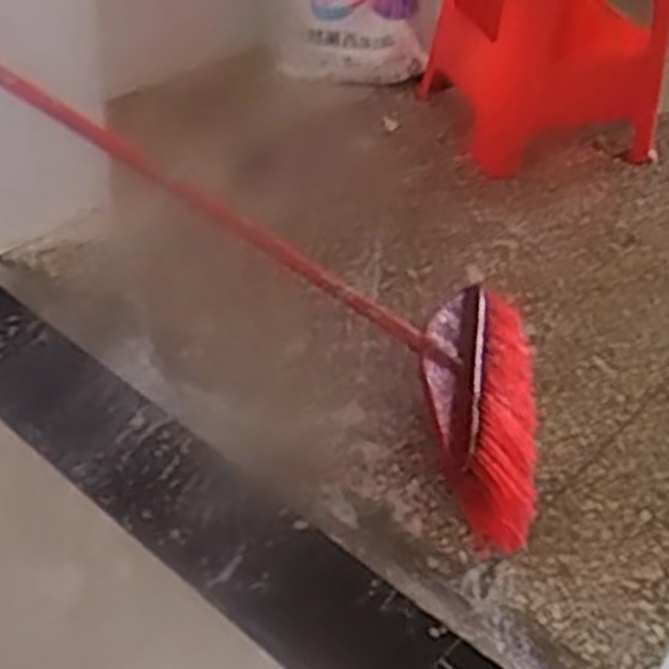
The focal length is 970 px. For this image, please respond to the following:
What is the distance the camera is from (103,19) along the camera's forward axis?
6.547 ft

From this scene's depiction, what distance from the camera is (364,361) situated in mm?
1364

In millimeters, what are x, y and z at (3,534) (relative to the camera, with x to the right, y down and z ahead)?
(-357, 215, 1070)

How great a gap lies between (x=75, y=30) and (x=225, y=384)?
1049 mm

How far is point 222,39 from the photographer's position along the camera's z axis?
2039 mm

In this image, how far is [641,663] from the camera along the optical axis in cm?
101.1

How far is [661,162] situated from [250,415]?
3.590 ft

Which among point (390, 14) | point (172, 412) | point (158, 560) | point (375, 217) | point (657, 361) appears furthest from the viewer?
point (390, 14)

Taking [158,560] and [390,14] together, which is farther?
[390,14]

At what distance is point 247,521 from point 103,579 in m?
0.165

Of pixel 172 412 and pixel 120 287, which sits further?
pixel 120 287

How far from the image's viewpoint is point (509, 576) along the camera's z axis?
1077 millimetres

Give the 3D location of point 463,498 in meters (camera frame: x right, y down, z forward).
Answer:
(0.151, 0.190, 1.140)

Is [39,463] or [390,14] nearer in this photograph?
[39,463]

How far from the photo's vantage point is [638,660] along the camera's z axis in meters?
1.013

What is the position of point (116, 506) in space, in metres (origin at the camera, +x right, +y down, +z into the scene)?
(-0.244, 0.191, 1.102)

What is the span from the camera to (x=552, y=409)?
4.247 feet

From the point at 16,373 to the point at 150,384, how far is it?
169 millimetres

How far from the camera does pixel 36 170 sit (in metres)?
1.517

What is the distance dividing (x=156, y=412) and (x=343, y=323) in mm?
321

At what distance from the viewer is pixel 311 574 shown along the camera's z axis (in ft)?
3.472

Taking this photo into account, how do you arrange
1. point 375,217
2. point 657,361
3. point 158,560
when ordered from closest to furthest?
point 158,560
point 657,361
point 375,217

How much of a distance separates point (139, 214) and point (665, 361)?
2.695 feet
